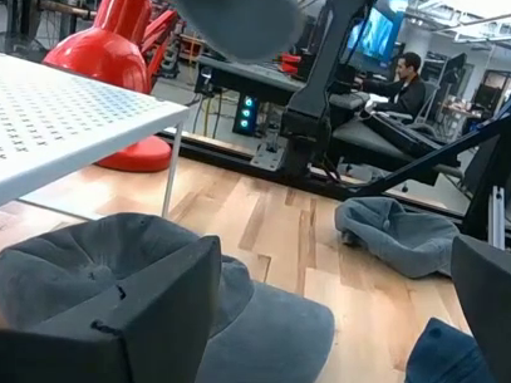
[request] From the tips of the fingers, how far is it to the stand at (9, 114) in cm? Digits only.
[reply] 26.5
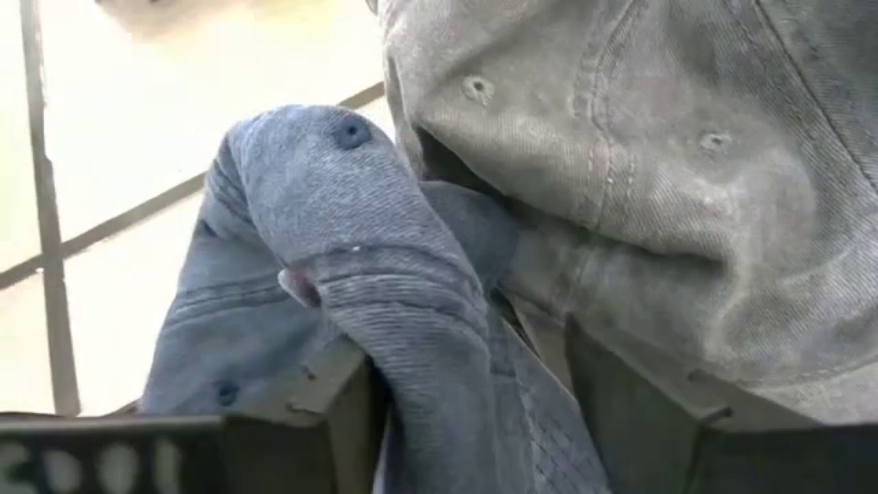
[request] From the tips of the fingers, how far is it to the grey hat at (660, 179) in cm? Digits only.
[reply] 5.7
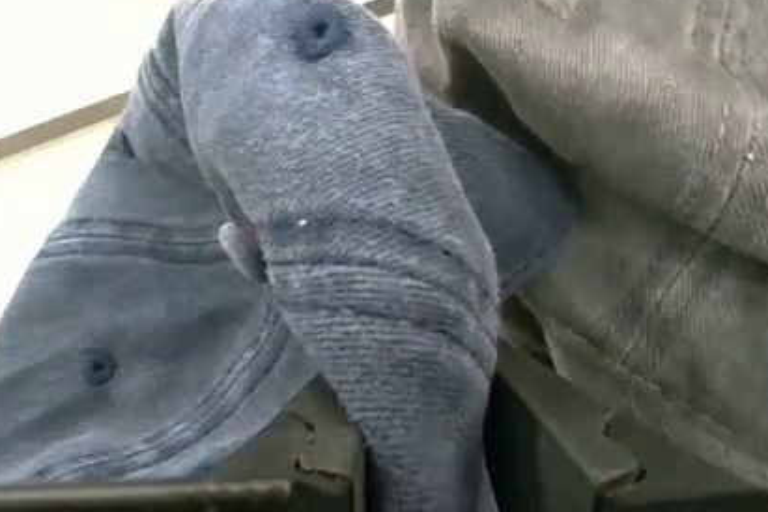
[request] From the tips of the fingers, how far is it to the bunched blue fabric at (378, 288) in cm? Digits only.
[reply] 3.4
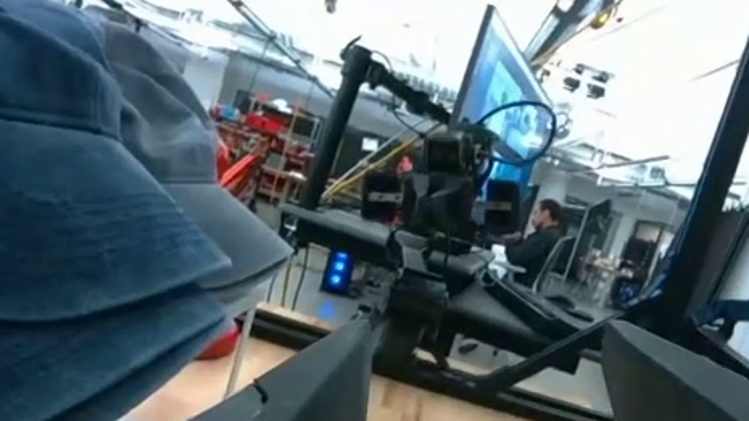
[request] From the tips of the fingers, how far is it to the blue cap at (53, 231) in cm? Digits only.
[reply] 16.8
